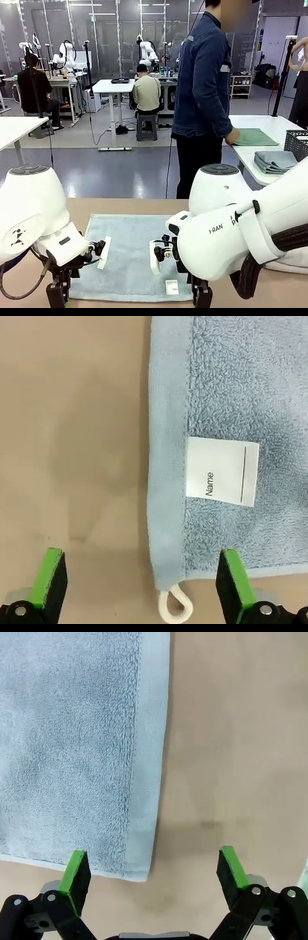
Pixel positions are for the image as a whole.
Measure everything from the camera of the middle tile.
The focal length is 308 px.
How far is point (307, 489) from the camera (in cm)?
15.1
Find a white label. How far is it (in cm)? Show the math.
Position in the image: (222, 471)
Edges: (185, 469), (256, 474)
Apparent size = sqrt((256 - 185)^2 + (474 - 469)^2) = 71 px
Physical size: about 3.5 cm
Distance from the camera = focal length * physical size / apparent size = 308 * 3.5 / 71 = 15.2 cm
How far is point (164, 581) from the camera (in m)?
0.165
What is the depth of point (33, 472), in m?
0.147
